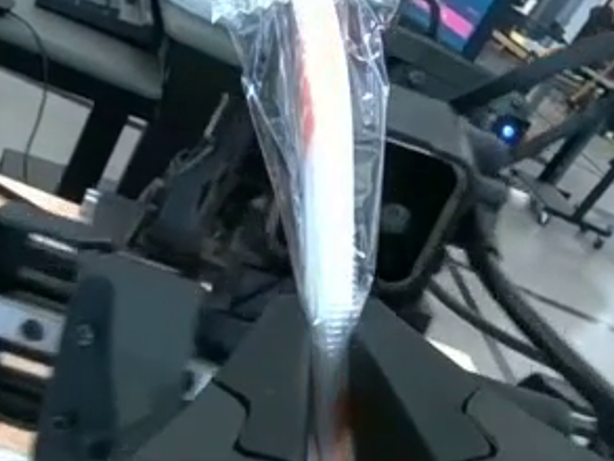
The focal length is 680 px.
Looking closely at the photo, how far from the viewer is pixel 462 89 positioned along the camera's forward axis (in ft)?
0.775

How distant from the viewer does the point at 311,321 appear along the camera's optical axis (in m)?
0.098

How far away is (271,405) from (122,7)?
94.0 centimetres

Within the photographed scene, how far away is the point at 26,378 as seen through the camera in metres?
0.181

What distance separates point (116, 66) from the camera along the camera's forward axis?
83.4 cm

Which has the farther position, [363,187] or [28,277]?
[28,277]

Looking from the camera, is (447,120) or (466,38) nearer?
(447,120)

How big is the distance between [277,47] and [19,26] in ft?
2.538

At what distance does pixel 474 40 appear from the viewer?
73.3 cm

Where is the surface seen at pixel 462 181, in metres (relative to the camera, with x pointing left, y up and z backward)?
(-0.040, 0.013, -0.180)

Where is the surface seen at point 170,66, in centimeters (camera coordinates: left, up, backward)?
(17.3, 20.9, -84.7)

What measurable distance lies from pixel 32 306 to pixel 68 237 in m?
0.021

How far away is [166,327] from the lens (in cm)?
15.1

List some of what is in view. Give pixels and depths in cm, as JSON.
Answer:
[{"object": "wrapper", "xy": [323, 302], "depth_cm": 10.0}, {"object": "orange-red handle", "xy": [321, 61], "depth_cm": 11.3}]

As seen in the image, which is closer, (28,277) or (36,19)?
(28,277)

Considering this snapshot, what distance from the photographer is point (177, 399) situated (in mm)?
146

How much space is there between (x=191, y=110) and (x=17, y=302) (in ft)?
2.398

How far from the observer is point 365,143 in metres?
0.116
